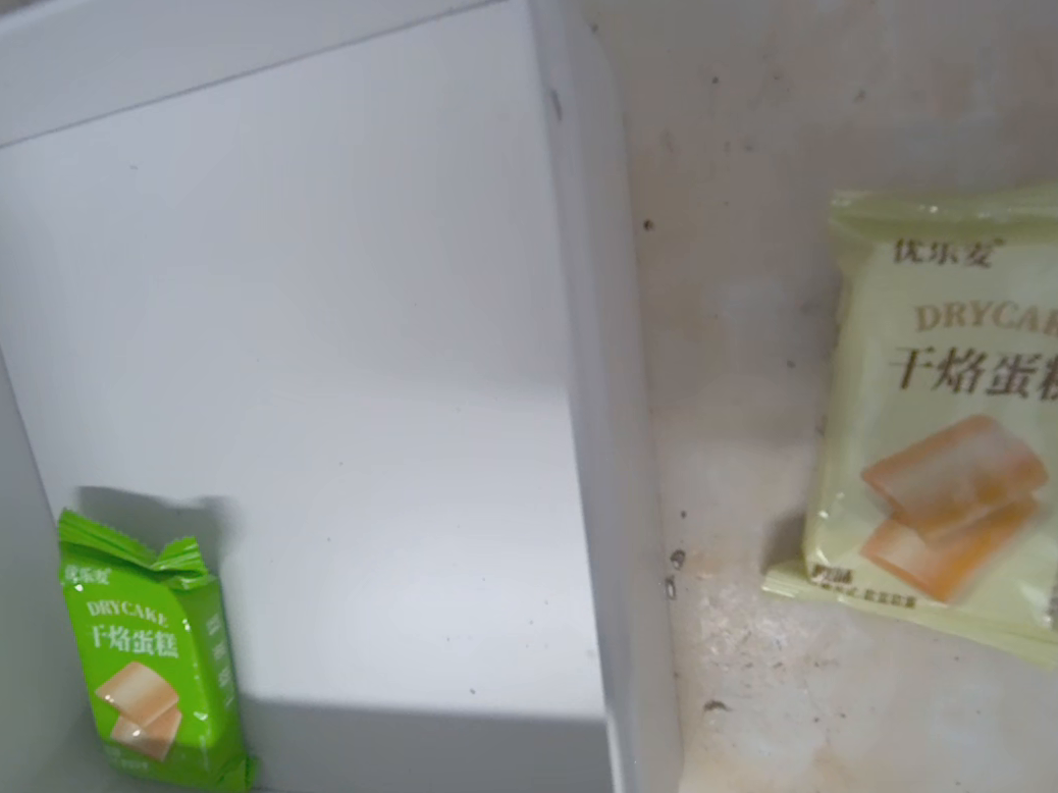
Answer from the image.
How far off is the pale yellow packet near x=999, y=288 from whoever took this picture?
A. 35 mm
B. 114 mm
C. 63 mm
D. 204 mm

B

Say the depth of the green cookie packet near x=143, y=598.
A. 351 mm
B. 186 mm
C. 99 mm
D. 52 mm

B

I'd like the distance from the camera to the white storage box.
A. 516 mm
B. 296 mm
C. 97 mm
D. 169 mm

D

